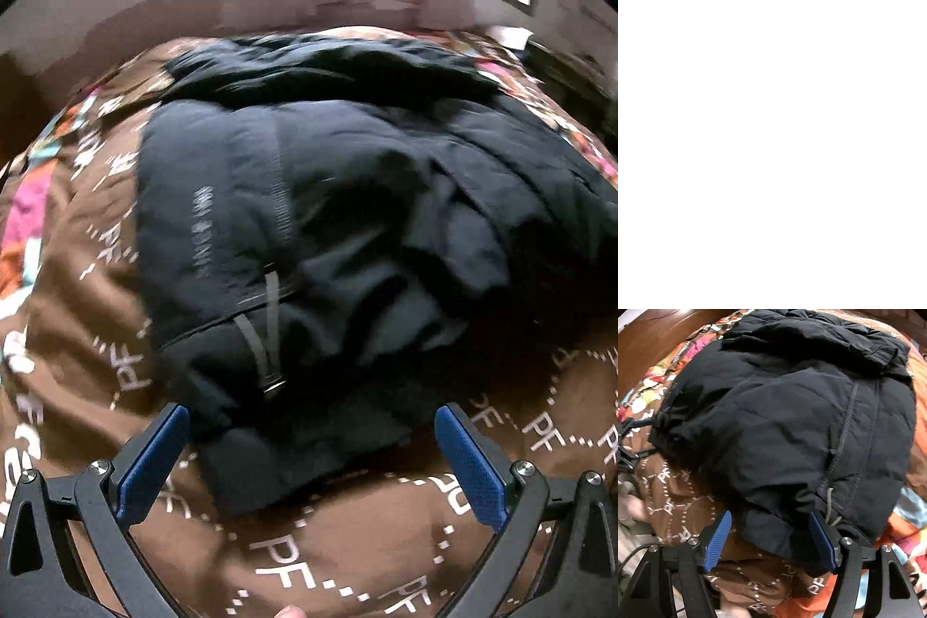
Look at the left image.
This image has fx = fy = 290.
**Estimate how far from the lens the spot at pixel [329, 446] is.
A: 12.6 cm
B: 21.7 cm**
A

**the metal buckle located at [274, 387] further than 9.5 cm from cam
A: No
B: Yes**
B

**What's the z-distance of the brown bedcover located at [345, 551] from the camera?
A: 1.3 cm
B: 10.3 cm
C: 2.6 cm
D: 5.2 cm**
B

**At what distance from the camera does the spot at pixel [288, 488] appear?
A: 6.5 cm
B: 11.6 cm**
B

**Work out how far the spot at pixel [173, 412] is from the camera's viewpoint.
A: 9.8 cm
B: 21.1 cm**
A

